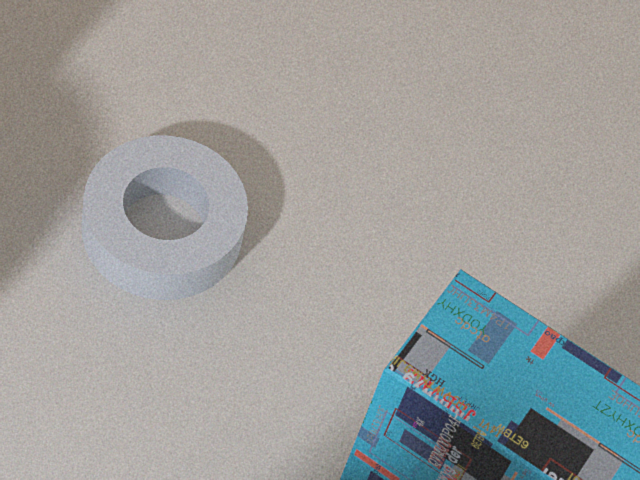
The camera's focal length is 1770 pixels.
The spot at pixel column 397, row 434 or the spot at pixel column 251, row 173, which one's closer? spot at pixel column 397, row 434
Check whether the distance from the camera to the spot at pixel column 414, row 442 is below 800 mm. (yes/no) yes
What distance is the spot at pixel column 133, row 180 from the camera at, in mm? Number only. 659
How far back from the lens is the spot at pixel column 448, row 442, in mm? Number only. 465
